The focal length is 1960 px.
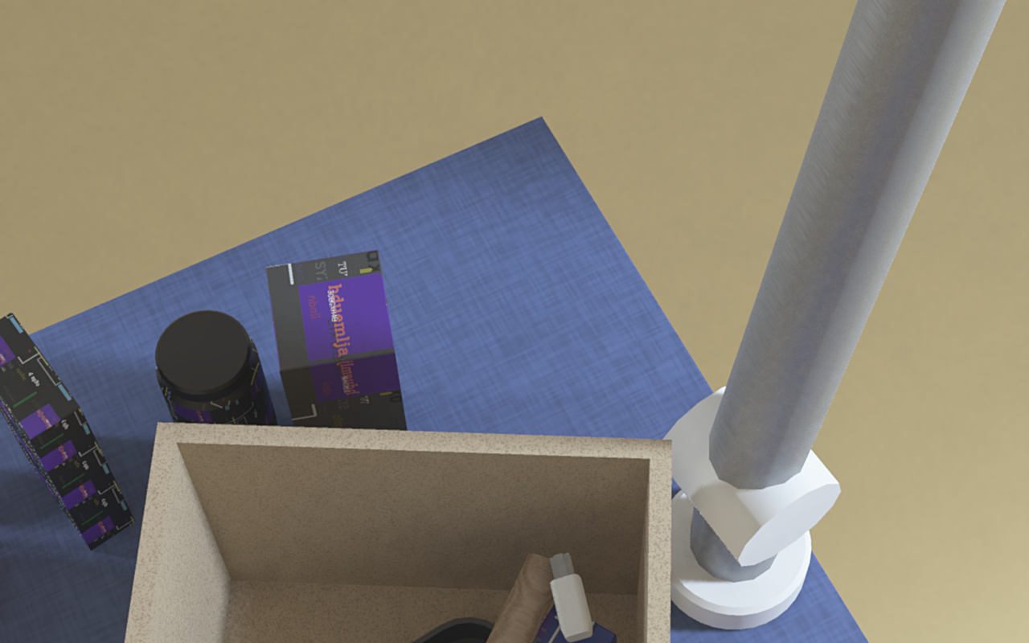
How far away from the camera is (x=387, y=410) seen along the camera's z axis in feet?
4.12

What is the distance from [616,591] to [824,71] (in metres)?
1.40

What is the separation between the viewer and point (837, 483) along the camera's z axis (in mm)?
1180

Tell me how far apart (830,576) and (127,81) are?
1120mm

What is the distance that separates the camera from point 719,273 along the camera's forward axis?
2.42 metres

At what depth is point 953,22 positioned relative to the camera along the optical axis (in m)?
0.82

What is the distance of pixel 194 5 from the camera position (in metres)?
2.65

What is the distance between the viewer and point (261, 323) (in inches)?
56.19

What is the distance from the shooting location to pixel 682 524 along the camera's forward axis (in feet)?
4.29

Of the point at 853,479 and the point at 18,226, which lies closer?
the point at 853,479

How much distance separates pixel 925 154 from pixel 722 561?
43.4cm

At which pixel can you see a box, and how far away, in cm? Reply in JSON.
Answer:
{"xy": [336, 343], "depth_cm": 119.4}

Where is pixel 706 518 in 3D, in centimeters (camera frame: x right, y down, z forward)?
(11.7, 12.0, 119.2)

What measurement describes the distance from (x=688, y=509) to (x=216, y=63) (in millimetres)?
1462

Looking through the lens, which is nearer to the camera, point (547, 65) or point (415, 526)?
point (415, 526)

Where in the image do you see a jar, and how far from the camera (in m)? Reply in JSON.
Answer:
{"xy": [212, 372], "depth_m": 1.270}

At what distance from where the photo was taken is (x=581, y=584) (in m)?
1.15

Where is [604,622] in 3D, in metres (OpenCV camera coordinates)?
(0.060, 0.201, 1.308)
